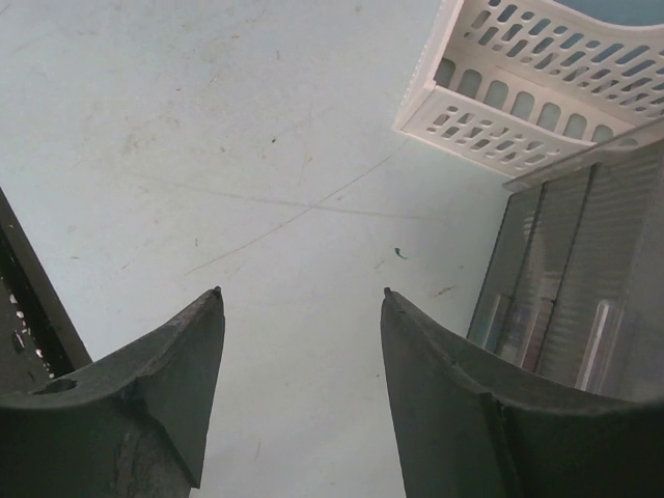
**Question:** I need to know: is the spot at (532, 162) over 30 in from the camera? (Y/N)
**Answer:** N.

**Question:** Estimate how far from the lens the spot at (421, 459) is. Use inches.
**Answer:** About 3.9 in.

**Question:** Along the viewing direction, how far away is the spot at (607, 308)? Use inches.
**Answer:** About 8.1 in.

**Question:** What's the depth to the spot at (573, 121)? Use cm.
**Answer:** About 37.7 cm.

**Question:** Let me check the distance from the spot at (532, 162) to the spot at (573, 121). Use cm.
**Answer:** About 8.7 cm.

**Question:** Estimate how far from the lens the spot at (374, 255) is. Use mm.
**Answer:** About 360 mm.

